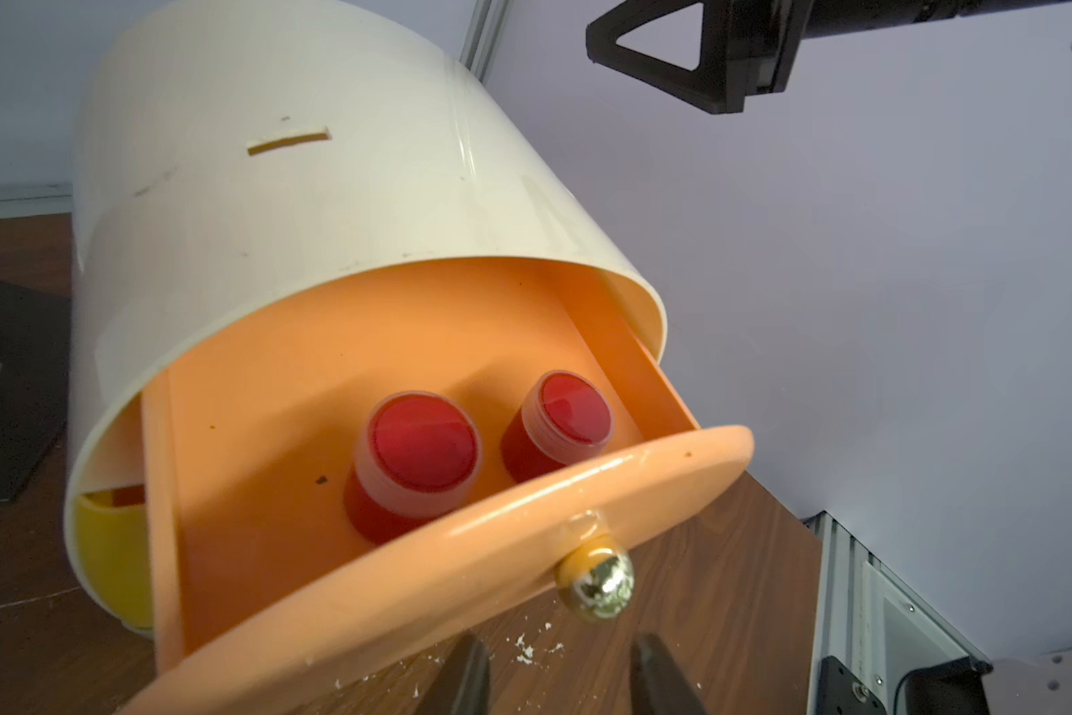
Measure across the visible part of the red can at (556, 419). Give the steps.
True size ≈ 4.2 cm
Edge pixels: (502, 439), (606, 402)
Apparent size = √((606 − 502)² + (439 − 402)²) = 110 px
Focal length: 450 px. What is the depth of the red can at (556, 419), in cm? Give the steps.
Distance = focal length × true size ÷ apparent size = 450 × 4.2 ÷ 110 = 17.2 cm
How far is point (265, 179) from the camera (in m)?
0.12
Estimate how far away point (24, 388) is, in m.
0.27
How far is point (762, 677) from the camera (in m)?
0.40
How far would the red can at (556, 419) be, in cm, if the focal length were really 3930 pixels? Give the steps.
Distance = focal length × true size ÷ apparent size = 3930 × 4.2 ÷ 110 = 150.1 cm
